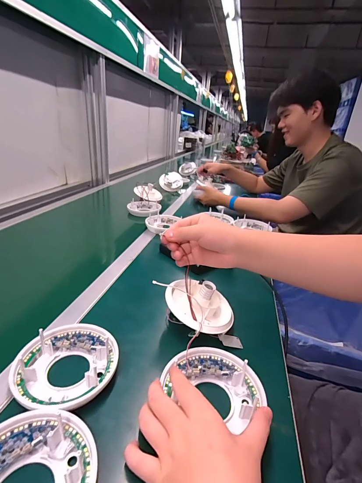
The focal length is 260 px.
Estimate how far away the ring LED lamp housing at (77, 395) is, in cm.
35.8
